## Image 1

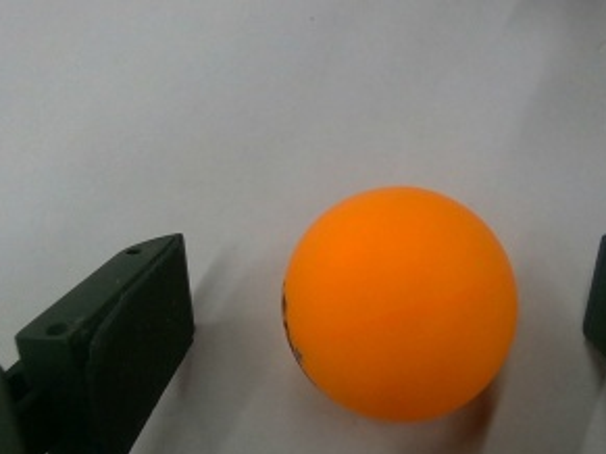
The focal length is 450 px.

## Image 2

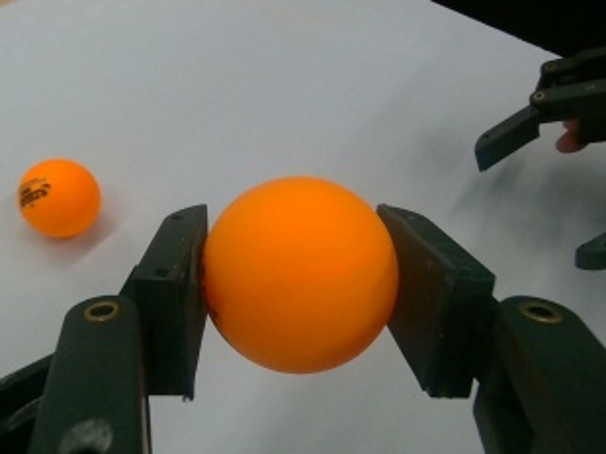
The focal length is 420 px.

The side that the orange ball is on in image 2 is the left.
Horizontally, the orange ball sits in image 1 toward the right.
